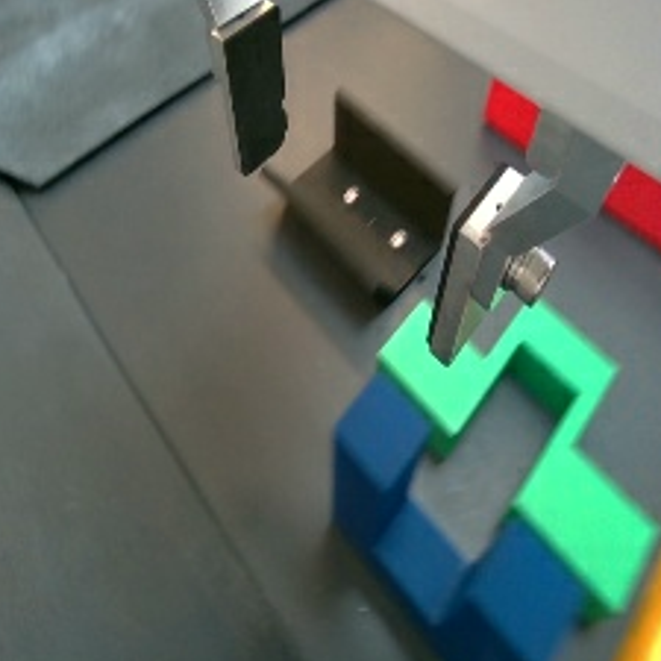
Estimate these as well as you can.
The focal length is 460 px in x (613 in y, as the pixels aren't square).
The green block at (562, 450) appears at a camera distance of 0.27 metres.
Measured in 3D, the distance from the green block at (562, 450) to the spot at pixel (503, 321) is 0.09 metres.
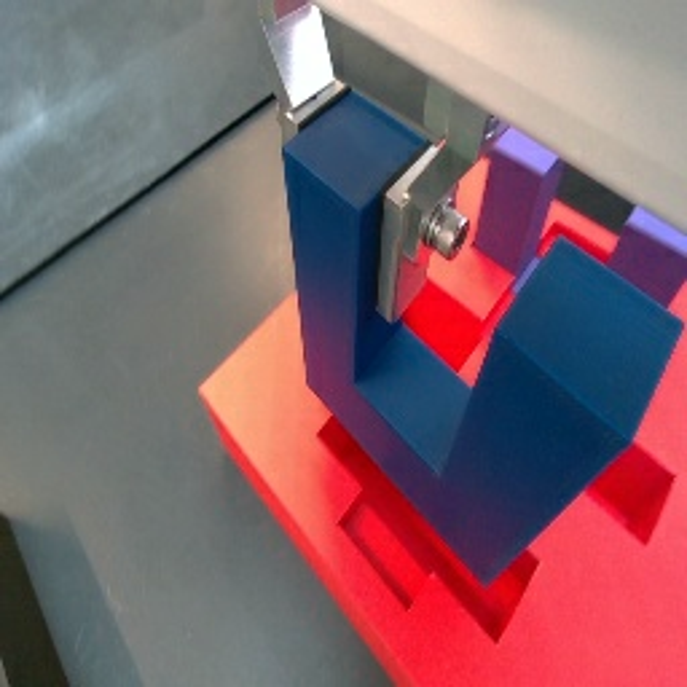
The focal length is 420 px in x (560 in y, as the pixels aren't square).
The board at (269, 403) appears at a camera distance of 0.22 metres.
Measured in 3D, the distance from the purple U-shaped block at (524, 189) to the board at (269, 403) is 0.16 metres.
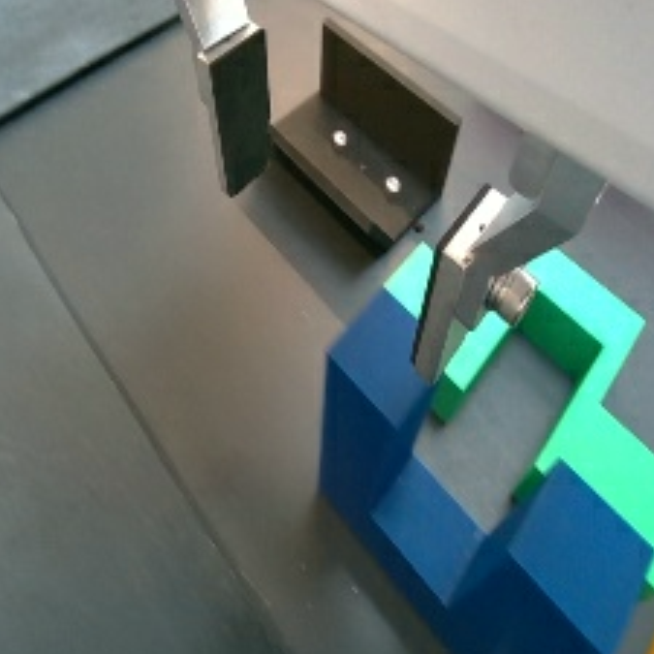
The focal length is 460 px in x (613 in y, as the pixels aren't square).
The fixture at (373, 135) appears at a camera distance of 0.34 metres.
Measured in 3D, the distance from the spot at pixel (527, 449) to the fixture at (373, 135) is 0.20 metres.
